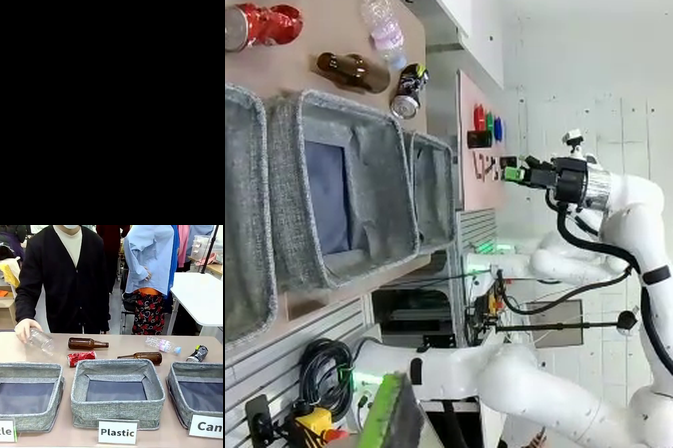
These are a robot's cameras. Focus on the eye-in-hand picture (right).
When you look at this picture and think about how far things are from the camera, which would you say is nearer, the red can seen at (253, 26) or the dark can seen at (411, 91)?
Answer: red can
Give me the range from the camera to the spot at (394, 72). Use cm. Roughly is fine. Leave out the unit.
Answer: 98
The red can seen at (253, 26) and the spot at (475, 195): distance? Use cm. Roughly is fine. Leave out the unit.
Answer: 180
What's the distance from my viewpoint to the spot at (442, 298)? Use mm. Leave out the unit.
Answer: 2311
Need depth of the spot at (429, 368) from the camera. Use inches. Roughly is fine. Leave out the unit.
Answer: 38
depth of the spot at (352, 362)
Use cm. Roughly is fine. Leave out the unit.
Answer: 98
